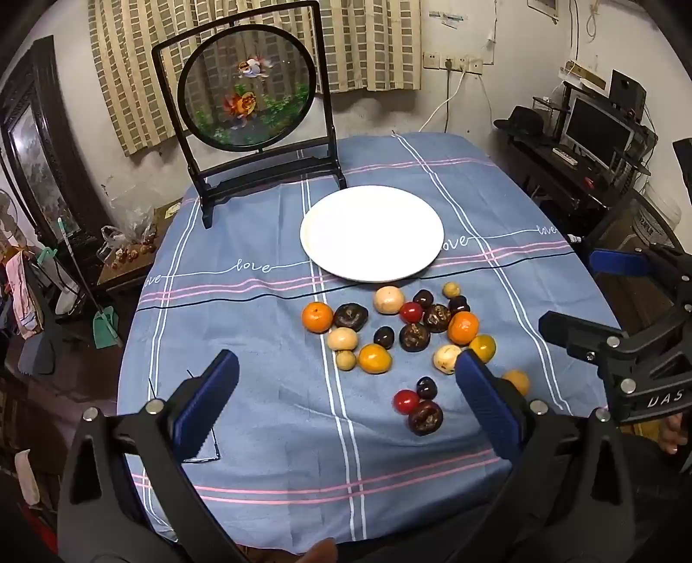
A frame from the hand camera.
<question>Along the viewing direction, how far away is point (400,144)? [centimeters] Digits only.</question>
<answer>71</answer>
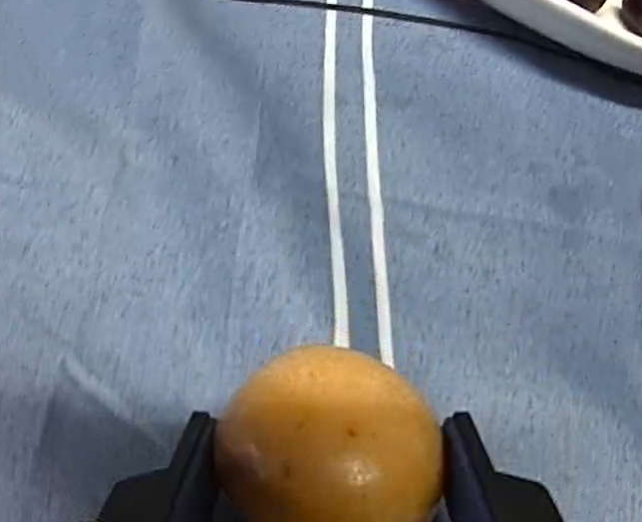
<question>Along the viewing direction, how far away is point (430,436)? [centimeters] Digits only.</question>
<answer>11</answer>
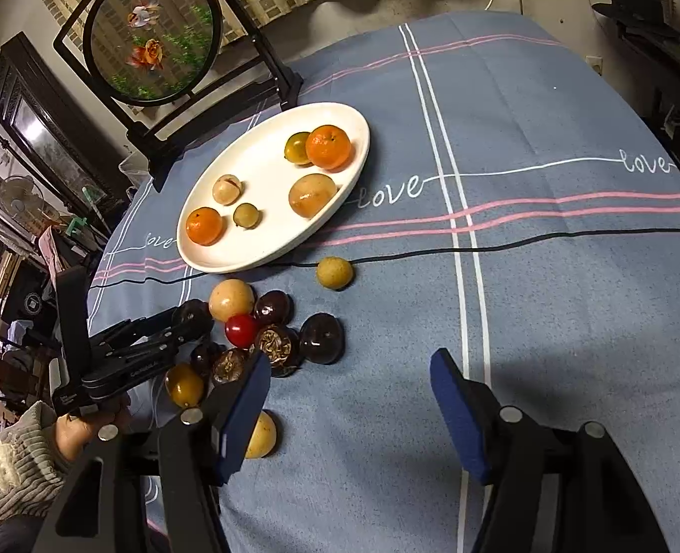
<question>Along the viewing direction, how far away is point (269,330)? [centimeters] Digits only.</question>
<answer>23</answer>
